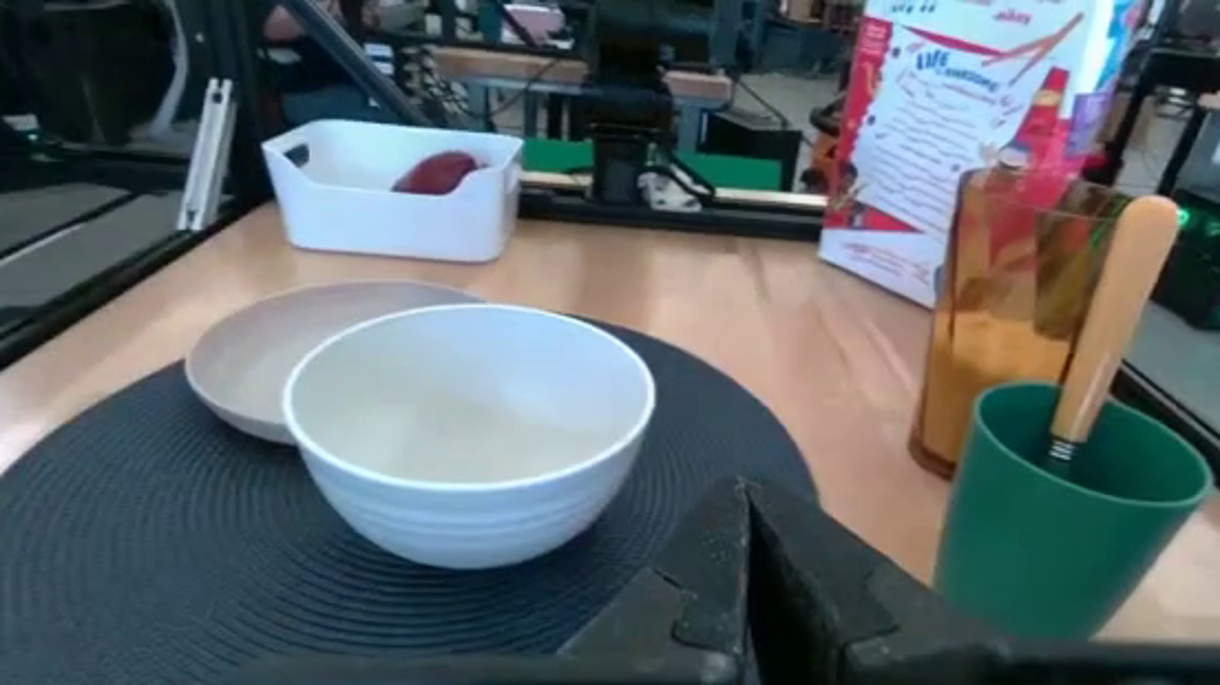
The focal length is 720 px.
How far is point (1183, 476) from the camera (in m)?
0.252
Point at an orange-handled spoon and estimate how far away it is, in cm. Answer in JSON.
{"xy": [1108, 299], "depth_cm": 27.4}
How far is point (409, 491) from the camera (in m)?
0.239
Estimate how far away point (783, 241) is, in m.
0.747
